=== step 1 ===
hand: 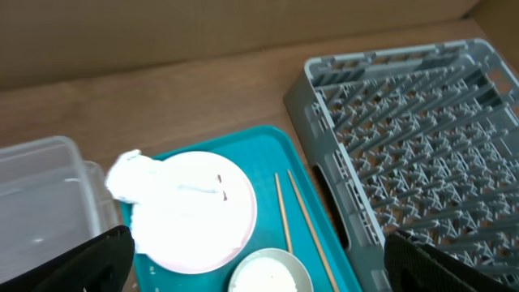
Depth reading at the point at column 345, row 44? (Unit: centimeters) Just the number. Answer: 65.4
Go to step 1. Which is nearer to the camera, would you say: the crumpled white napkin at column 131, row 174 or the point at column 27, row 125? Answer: crumpled white napkin at column 131, row 174
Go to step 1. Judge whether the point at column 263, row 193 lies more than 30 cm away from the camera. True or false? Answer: true
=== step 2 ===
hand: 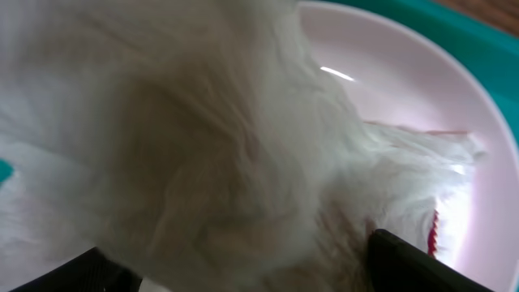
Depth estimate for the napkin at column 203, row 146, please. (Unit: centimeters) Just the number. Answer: 9.4
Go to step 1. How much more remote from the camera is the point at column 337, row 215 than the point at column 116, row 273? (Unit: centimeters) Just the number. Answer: 38.5
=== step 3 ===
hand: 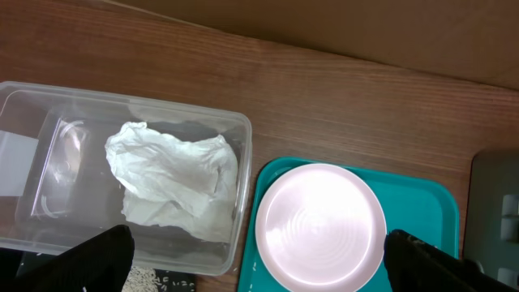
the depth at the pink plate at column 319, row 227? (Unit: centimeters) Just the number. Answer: 39.3
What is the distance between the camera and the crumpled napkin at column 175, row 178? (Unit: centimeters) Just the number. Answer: 34.4
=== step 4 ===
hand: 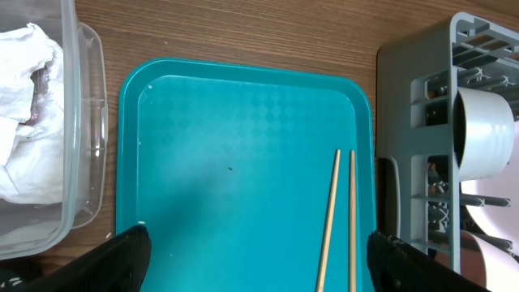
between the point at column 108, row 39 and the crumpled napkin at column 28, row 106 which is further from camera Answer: point at column 108, row 39
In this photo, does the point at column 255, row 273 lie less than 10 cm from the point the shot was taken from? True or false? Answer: false
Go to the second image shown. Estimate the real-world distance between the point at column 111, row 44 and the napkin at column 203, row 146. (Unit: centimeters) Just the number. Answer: 5.1
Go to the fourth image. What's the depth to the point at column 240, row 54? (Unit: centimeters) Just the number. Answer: 31.3
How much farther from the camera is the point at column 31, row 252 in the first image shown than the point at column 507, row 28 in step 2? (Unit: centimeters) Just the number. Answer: 25.3
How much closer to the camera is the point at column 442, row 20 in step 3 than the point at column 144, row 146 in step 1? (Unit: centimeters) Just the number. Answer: 12.4
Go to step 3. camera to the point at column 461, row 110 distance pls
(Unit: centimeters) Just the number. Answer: 43.9
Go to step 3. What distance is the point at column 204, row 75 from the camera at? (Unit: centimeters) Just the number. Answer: 43.8
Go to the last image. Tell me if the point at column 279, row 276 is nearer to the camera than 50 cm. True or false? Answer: true
